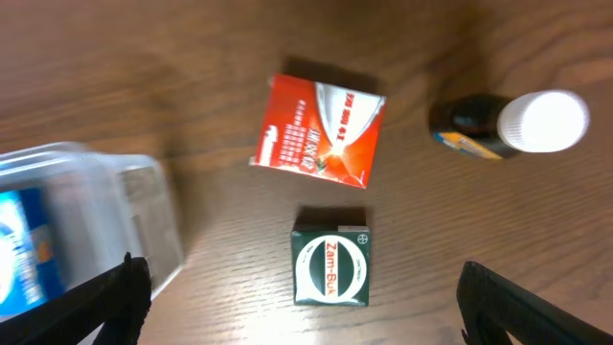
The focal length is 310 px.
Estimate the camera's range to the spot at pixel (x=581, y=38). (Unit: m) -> That's 0.244 m.
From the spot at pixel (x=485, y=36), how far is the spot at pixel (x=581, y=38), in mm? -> About 74 mm apart.
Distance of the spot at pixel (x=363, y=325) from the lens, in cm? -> Around 27.7 cm.
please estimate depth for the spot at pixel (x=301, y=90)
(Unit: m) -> It's roughly 0.233 m from the lens.
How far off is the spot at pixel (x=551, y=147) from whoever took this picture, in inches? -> Approximately 5.8 in.
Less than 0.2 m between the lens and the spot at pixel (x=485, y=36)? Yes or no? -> No.
